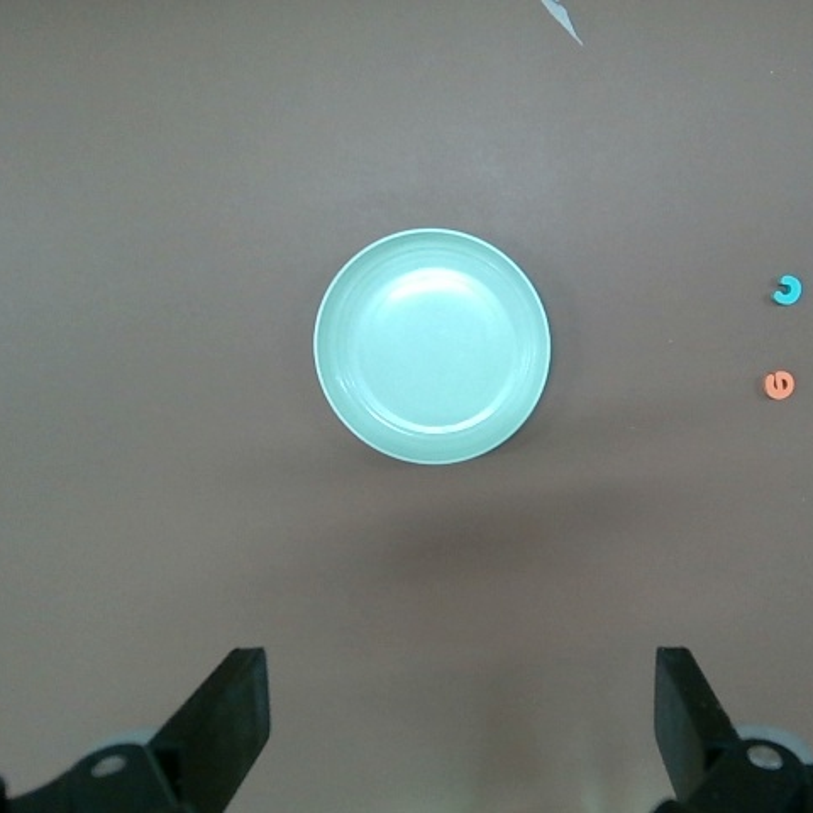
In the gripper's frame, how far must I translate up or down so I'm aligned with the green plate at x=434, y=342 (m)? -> 0.088 metres up
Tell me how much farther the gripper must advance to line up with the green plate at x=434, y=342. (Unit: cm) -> Roughly 41.3 centimetres
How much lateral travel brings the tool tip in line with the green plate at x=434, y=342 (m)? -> 0.051 metres left
